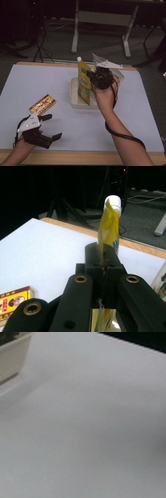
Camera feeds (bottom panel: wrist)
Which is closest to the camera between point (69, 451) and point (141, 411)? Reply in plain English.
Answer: Point (69, 451), I think.
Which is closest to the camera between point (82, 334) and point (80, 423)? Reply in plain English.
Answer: Point (80, 423), I think.
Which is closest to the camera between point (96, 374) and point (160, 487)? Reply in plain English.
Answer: Point (160, 487), I think.
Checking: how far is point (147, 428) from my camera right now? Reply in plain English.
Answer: Roughly 36 centimeters from the viewpoint.
